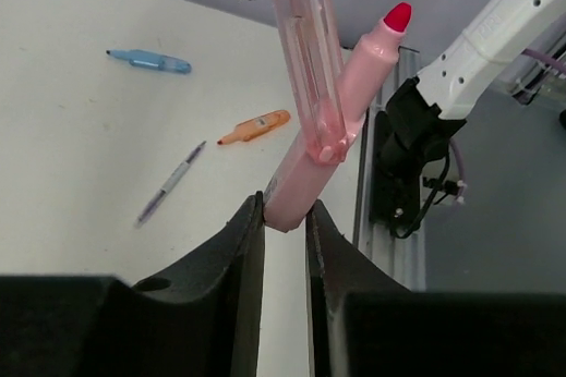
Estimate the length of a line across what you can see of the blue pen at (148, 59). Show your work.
Actual size ≈ 12.0 cm
Edges: (106, 52), (189, 67)
Size in the image = √((189 − 106)² + (67 − 52)²) = 84 px
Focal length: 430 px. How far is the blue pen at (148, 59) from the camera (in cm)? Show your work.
Distance from the camera = focal length × actual size ÷ size in the image = 430 × 12.0 ÷ 84 = 61.4 cm
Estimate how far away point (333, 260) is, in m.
0.09
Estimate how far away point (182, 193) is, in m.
0.52
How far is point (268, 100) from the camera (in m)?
0.64
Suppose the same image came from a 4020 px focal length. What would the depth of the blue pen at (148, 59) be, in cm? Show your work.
Distance from the camera = focal length × actual size ÷ size in the image = 4020 × 12.0 ÷ 84 = 574.3 cm
